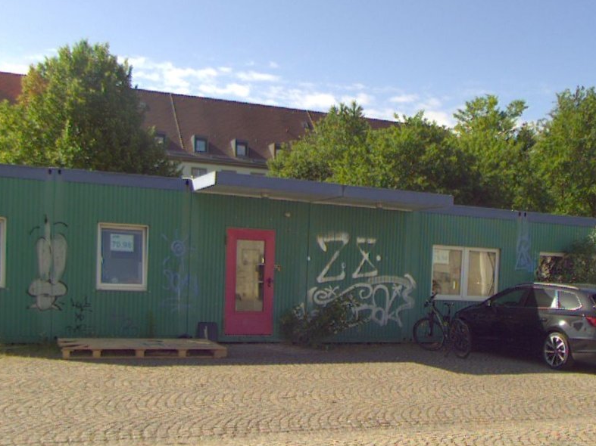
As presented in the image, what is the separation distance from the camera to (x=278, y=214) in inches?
589

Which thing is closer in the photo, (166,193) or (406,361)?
(406,361)

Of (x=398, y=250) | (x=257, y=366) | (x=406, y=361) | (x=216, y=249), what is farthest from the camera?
(x=398, y=250)

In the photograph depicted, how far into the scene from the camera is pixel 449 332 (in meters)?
13.9

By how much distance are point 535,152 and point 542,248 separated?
3130cm

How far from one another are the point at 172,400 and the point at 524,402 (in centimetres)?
417

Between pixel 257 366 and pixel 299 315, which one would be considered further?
pixel 299 315

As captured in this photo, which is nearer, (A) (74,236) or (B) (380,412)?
(B) (380,412)

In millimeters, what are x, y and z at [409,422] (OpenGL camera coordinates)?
(1142, -1968, -7459)

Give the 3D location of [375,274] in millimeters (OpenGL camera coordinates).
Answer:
(1649, -1047, -15833)

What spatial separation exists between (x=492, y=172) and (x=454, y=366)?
88.8ft

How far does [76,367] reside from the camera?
9.76 meters

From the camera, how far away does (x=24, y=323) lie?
12969 mm

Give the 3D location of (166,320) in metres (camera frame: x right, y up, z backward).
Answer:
(-2.46, -1.76, -13.98)

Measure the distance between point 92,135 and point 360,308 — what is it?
24830 mm

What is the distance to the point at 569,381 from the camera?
10.3 meters

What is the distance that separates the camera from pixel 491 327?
557 inches

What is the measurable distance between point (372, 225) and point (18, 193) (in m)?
6.96

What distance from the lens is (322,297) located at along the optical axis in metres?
14.9

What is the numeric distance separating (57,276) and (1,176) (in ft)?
6.10

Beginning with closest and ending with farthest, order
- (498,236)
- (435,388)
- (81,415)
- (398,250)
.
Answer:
1. (81,415)
2. (435,388)
3. (398,250)
4. (498,236)

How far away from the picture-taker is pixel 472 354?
12.8 metres

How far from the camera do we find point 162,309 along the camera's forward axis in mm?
13955
